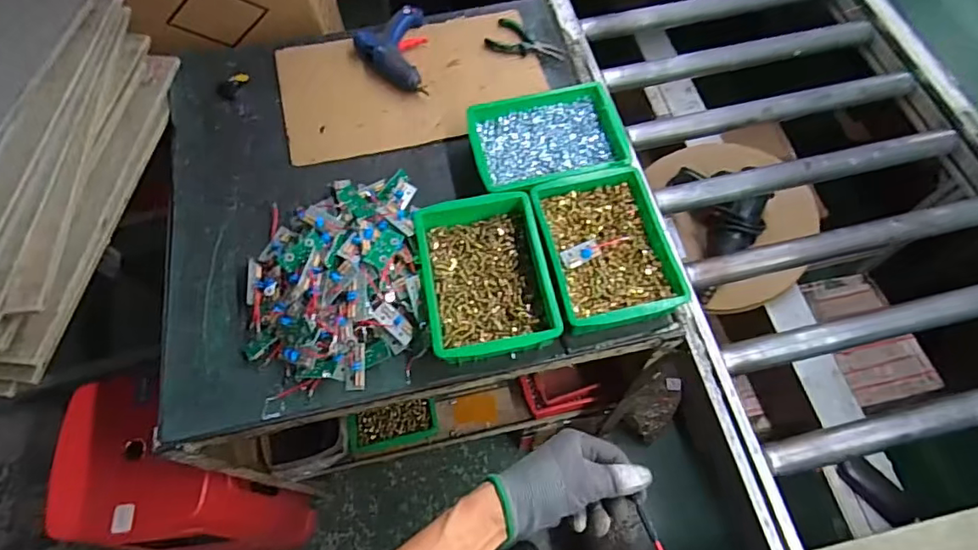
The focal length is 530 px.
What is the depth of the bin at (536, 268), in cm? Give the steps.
Edge pixels: (471, 197), (500, 355)
Actual span ≈ 24.0 cm
Span in the image = √((500 - 471)² + (355 - 197)²) = 161 px
Depth = focal length · actual span / span in the image = 530 · 24.0 / 161 = 79.0 cm
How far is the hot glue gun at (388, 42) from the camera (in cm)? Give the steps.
Edge pixels: (407, 5), (407, 92)
Actual span ≈ 16.7 cm
Span in the image = 92 - 5 = 87 px
Depth = focal length · actual span / span in the image = 530 · 16.7 / 87 = 101.7 cm
